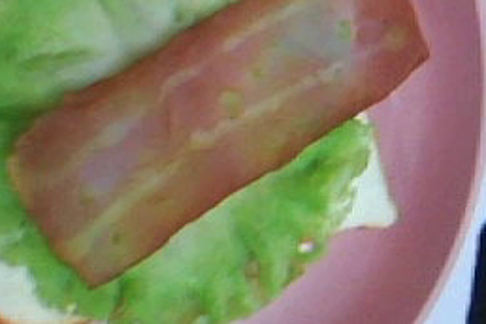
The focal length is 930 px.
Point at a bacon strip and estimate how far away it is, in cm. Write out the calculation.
Location: (145, 147)
Edges: (178, 35), (265, 172)
Span in pixels = √((265 − 178)² + (172 − 35)²) = 162 px
Real span ≈ 4.3 cm
Distance = focal length × real span ÷ span in pixels = 930 × 4.3 ÷ 162 = 24.7 cm
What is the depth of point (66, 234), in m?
0.219
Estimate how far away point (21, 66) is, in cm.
21.8
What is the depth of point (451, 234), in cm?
27.4
